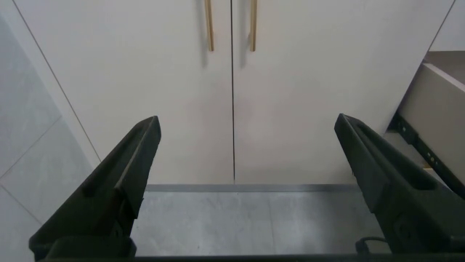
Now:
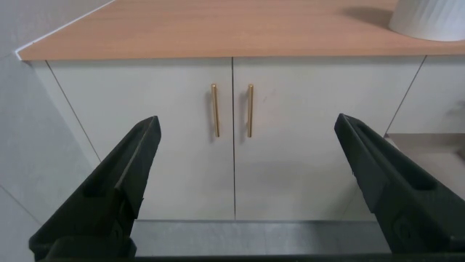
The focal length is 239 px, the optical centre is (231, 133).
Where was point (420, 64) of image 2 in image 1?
out of view
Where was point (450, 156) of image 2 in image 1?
out of view
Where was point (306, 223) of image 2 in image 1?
[316, 191]
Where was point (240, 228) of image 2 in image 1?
[240, 198]
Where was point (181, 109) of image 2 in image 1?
[164, 12]
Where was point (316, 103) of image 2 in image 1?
[339, 1]
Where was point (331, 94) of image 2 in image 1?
out of view
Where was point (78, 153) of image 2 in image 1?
[37, 83]
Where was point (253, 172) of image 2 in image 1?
[256, 113]
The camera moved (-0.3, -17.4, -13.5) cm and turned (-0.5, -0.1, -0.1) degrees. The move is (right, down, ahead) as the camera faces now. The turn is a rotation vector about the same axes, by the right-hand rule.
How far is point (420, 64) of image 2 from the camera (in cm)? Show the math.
In image 1: out of view, so can't triangulate
Depth ≈ 49.6 cm
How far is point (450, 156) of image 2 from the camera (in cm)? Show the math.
In image 1: out of view, so can't triangulate
Depth ≈ 72.0 cm
